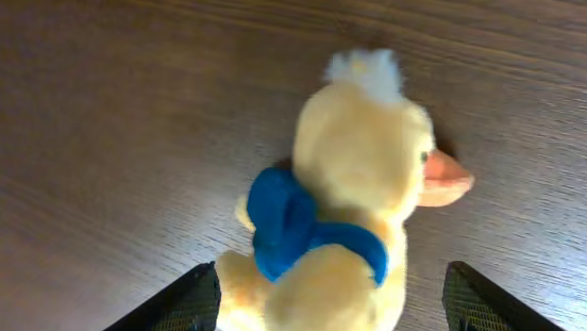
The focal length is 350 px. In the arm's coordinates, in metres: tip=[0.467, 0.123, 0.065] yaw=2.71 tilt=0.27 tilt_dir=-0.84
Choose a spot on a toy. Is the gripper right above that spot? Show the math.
Toy: at (324, 212)
Spot straight below the gripper: (331, 280)
Gap right in the image: about -0.006 m
Gap up in the image: about 0.011 m
Image right, in the arm's axes = (cos(yaw), sin(yaw)) = (cos(2.71), sin(2.71)) = (-0.908, 0.418)
Image up, in the arm's axes = (-sin(yaw), cos(yaw)) = (-0.418, -0.908)
Move = gap right * image right + gap up * image up = -0.006 * (-0.908, 0.418) + 0.011 * (-0.418, -0.908) = (0.001, -0.012) m
Target = tip + move = (0.467, 0.123) + (0.001, -0.012) = (0.468, 0.111) m
Distance to move = sqrt(0.001^2 + (-0.012)^2) = 0.012 m
Lined up (within 0.02 m)? 0.012 < 0.02, so yes
